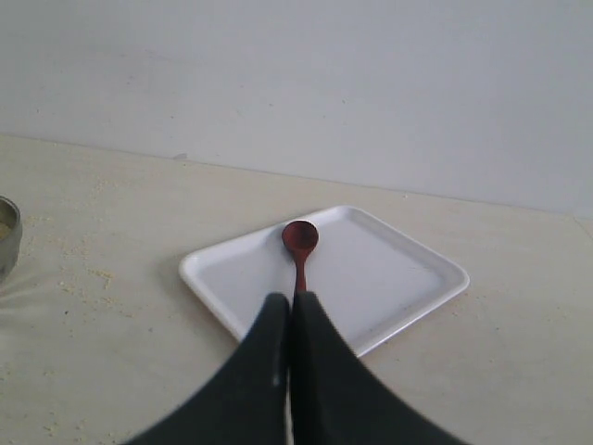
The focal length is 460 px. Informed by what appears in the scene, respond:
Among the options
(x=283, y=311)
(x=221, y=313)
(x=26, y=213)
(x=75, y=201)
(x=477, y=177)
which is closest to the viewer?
(x=283, y=311)

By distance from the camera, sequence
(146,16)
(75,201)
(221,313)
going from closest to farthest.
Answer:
1. (221,313)
2. (75,201)
3. (146,16)

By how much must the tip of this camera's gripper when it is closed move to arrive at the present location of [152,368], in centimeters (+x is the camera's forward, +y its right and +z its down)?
(23.2, -10.8, 9.5)

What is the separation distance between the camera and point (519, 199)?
681 mm

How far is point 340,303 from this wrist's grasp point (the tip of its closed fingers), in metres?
0.33

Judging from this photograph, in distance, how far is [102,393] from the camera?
0.33 metres

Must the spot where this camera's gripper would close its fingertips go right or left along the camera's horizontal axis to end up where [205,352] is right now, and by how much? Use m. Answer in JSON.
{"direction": "left", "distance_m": 0.072}

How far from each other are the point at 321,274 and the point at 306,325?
1.274 feet

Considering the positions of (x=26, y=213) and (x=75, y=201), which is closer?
(x=26, y=213)

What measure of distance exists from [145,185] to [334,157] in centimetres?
27.0

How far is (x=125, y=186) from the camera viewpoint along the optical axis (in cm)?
60.9

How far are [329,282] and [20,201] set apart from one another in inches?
14.83

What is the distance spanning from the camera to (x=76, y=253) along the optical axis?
1.537ft

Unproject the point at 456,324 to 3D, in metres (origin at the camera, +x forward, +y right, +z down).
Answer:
(0.437, 0.154, 0.116)

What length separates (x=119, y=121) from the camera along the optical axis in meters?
0.69

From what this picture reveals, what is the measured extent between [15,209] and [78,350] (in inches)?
5.52

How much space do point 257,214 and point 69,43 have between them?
0.36 metres

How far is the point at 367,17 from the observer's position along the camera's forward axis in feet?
1.90

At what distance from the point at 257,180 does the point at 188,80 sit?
17.0 cm

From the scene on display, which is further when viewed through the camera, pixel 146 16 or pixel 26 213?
pixel 146 16

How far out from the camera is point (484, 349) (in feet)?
1.36

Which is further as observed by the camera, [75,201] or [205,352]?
[75,201]

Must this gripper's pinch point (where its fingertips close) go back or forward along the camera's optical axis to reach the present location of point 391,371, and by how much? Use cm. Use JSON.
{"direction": "forward", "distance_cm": 25.6}

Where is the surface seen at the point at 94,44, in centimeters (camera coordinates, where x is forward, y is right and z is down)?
(63.7, -27.7, -22.0)

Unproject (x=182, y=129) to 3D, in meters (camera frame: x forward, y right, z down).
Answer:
(0.685, -0.168, -0.110)

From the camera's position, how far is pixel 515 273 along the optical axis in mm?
528

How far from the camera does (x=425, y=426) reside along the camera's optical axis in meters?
0.06
